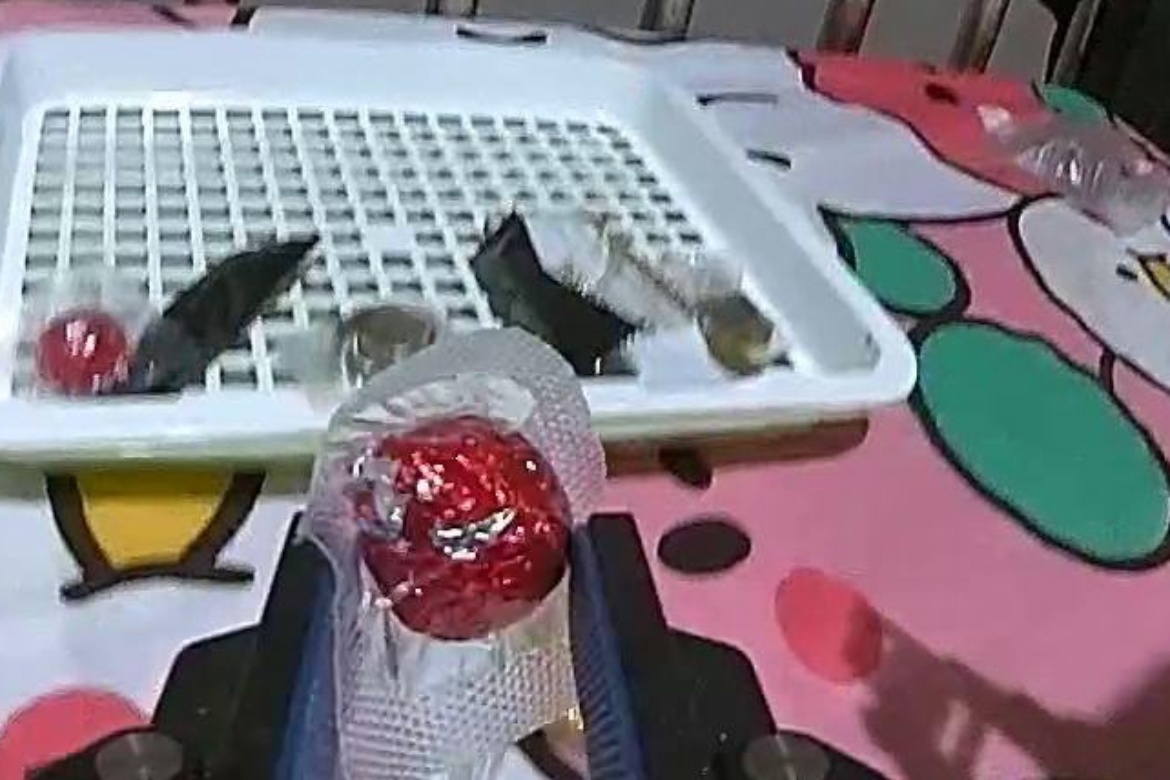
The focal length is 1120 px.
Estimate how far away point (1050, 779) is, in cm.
26.0
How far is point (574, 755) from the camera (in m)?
0.254
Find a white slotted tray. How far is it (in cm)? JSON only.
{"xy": [144, 159], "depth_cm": 43.2}
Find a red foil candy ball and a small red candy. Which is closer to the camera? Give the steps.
Red foil candy ball: at (458, 503), depth ≈ 11.6 cm
Small red candy: at (84, 348), depth ≈ 30.6 cm
Depths: 11.6 < 30.6
Closer: red foil candy ball
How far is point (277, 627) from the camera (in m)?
0.099
